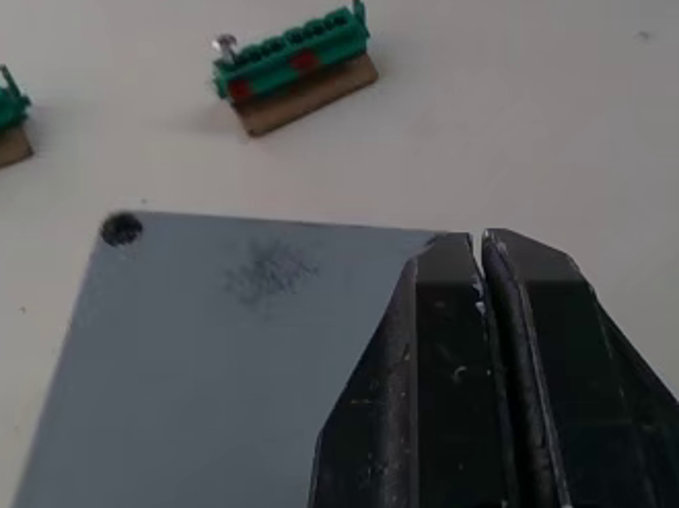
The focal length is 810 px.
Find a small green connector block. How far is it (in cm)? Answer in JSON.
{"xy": [274, 62], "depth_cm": 23.2}
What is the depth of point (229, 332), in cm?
14.5
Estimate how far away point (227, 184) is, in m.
0.229
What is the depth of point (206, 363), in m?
0.142
